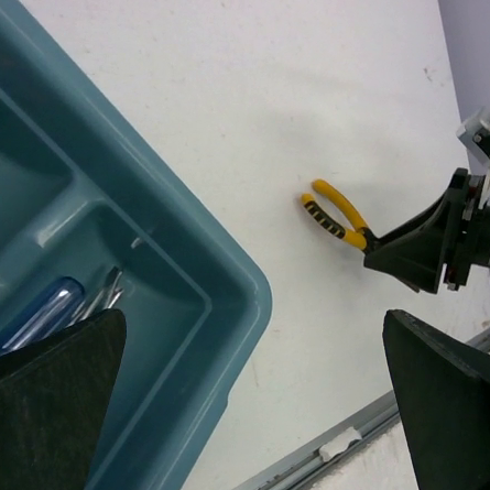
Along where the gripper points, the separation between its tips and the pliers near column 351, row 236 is 23.1 cm.
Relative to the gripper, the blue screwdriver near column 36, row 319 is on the left.
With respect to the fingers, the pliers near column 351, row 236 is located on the right.
